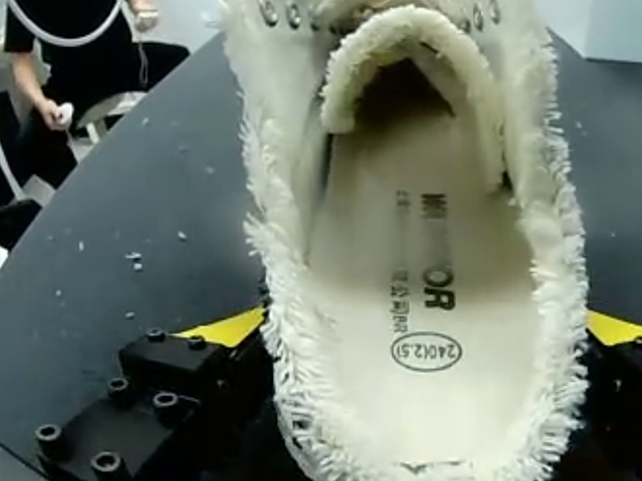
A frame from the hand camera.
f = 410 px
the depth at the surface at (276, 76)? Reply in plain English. The depth of the surface at (276, 76) is 106 mm.
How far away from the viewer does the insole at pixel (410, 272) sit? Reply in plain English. Seen from the camera, the insole at pixel (410, 272) lies at a depth of 117 mm.
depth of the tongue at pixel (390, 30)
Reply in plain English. Relative to the camera, the tongue at pixel (390, 30) sits at a depth of 95 mm.
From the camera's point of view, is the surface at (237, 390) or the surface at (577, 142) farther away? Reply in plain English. Out of the surface at (577, 142) and the surface at (237, 390), the one further from the camera is the surface at (577, 142).
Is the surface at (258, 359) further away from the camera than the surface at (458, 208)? No.
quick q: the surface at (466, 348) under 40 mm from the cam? No.
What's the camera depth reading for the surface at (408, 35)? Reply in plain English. The z-distance from the camera to the surface at (408, 35) is 96 mm.
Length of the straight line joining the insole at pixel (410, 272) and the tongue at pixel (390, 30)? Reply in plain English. As the crow flies, the insole at pixel (410, 272) to the tongue at pixel (390, 30) is 68 mm.
